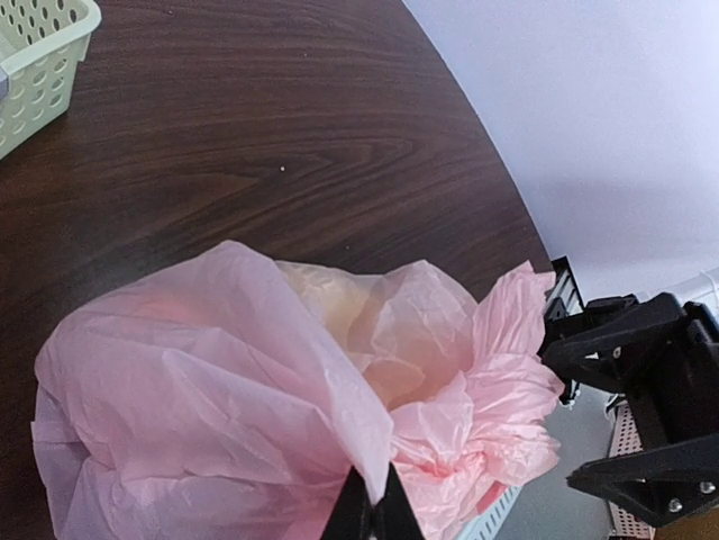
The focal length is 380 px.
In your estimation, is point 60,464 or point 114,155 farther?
point 114,155

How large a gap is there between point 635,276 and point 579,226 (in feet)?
0.461

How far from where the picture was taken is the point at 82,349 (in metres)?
0.122

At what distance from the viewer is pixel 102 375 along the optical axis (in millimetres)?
118

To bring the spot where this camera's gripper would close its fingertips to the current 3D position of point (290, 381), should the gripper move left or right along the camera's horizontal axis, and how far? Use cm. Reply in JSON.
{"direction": "left", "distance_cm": 2.5}

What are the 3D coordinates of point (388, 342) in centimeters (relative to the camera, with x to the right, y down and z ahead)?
(1.0, 3.1, 18.8)

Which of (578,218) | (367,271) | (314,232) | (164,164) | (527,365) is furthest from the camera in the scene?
(578,218)

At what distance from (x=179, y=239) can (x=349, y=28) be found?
0.380 meters

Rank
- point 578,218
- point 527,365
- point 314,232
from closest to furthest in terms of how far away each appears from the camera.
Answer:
point 527,365 → point 314,232 → point 578,218

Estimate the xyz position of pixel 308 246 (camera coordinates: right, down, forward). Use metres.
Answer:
(-0.045, -0.026, 0.278)

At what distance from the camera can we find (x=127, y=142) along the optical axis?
0.204 meters

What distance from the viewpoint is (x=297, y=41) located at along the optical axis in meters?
0.346

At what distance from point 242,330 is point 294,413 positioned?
0.124ft

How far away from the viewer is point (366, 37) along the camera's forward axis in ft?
1.450

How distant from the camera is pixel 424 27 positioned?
63.6 cm

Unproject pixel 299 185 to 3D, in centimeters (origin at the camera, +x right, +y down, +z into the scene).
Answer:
(-5.6, -7.7, 29.1)

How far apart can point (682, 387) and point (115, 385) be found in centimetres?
25.8

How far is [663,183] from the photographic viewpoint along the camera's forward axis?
483 mm

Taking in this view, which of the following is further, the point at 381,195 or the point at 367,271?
the point at 381,195

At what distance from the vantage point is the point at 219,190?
0.795ft

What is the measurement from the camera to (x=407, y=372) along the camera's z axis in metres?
0.177

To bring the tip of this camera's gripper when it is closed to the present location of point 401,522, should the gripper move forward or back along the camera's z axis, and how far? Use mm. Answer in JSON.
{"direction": "back", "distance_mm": 30}

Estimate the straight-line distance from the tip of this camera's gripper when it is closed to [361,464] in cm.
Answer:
1.9

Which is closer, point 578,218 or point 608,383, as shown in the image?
point 608,383

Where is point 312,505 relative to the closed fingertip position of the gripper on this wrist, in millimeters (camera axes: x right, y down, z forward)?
(-19, 17, 10)

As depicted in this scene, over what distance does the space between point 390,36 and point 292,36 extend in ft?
0.706

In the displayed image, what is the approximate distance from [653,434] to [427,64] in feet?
1.910
